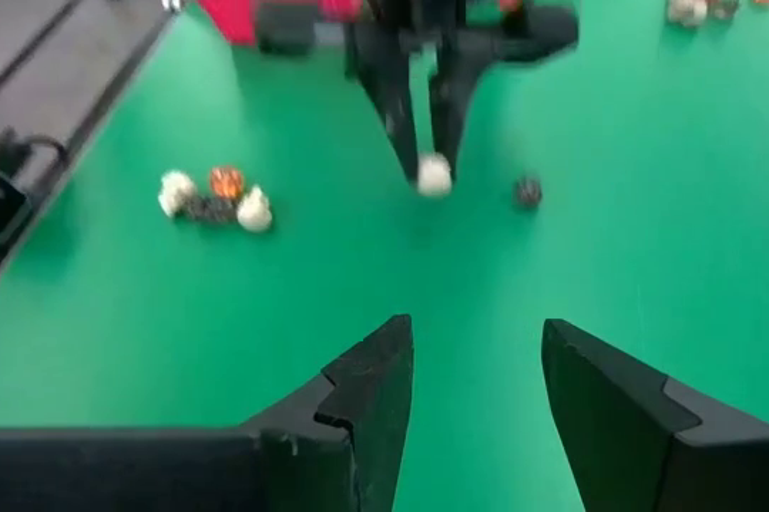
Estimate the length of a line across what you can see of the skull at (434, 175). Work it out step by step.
Physical size ~ 2.7 cm
Edge pixels: (434, 152), (434, 196)
Size in pixels = 196 - 152 = 44 px
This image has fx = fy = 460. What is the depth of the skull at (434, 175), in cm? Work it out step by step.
Depth = focal length * physical size / size in pixels = 460 * 2.7 / 44 = 28.2 cm
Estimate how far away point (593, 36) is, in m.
0.45
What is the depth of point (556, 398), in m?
0.09
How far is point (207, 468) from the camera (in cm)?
3.5
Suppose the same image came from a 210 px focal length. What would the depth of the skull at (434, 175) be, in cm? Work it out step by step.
Depth = focal length * physical size / size in pixels = 210 * 2.7 / 44 = 12.9 cm
